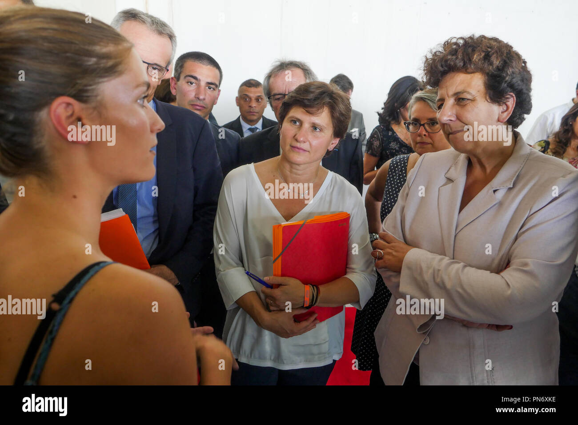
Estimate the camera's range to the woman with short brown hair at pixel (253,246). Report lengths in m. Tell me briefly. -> Looks like 1.48 m.
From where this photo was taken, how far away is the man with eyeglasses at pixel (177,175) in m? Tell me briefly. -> Roughly 1.57 m from the viewpoint.
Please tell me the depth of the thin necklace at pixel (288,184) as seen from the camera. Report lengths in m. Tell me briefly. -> 1.54 m or so.
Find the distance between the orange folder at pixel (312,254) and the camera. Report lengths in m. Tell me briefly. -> Approximately 1.38 m.
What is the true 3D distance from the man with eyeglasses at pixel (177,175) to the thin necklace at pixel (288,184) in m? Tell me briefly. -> Around 0.33 m.
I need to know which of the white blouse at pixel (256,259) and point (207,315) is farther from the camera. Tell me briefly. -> Point (207,315).
